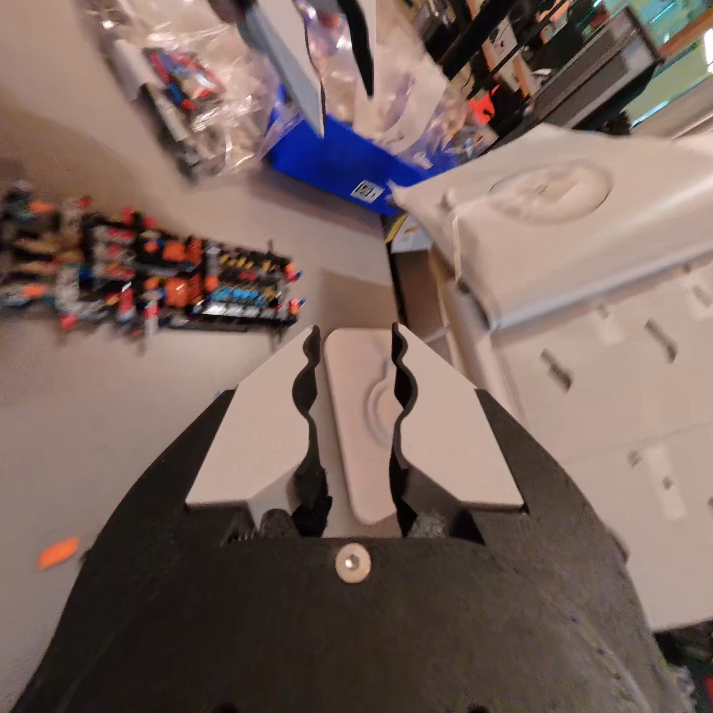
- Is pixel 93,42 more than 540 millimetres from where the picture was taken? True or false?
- false
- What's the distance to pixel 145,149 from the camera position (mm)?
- ~294 millimetres
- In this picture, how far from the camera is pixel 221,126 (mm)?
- ~326 millimetres
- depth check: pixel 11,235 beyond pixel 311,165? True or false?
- false
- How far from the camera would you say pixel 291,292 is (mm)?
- ~353 millimetres
